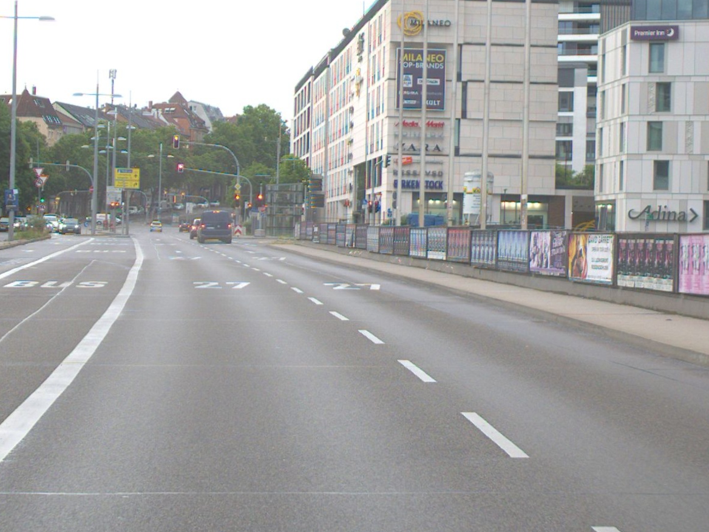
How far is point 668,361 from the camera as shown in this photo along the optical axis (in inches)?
873

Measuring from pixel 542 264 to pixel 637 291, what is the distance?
8.37 metres

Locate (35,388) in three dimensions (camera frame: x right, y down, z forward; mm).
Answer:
(-2731, 1047, 17741)

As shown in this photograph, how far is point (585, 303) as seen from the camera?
3326 cm

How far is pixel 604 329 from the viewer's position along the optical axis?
2851cm

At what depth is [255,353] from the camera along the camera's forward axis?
22407 millimetres

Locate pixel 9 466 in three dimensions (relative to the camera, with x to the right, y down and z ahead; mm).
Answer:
(-2108, 1213, 12670)

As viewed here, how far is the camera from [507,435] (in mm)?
14607

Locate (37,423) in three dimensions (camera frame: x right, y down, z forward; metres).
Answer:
(-2.30, 1.13, 15.03)

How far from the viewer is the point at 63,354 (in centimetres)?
2194

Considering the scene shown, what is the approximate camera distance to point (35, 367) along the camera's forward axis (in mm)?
20065

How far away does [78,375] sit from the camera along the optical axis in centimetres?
1925

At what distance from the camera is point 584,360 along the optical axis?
21973 millimetres
